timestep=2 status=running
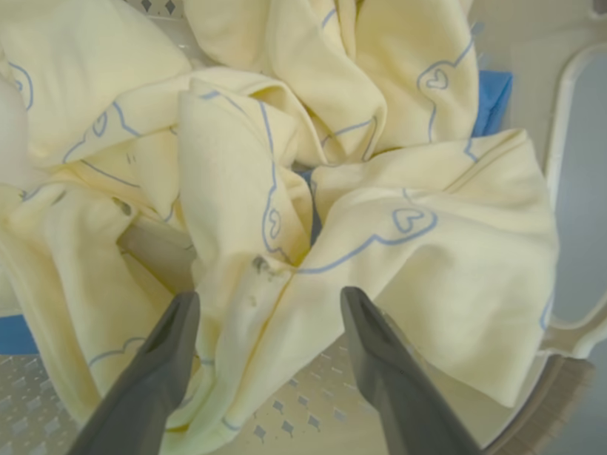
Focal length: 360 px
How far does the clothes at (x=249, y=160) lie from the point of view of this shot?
119mm
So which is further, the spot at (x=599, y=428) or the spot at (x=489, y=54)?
The spot at (x=599, y=428)
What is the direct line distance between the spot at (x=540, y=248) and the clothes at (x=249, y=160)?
98mm
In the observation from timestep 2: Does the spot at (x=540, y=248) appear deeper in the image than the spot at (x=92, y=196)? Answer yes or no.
No
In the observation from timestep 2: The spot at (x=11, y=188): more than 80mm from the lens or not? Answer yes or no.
Yes
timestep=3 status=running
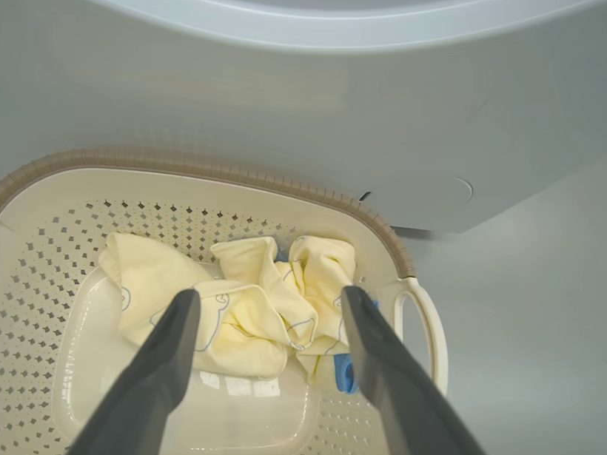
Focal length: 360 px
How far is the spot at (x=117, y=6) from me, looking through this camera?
153mm
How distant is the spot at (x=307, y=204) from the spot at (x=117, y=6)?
162mm
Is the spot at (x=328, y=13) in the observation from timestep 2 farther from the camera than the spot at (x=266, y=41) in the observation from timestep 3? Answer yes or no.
No
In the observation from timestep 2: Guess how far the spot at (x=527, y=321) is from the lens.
126mm
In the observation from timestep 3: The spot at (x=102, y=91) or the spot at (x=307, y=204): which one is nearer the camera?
The spot at (x=102, y=91)
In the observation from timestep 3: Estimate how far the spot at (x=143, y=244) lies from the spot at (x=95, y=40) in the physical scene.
157mm
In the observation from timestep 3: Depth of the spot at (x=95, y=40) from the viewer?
161mm
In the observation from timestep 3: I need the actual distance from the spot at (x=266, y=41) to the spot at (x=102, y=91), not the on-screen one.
96mm
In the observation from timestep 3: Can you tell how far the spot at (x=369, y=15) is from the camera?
173mm
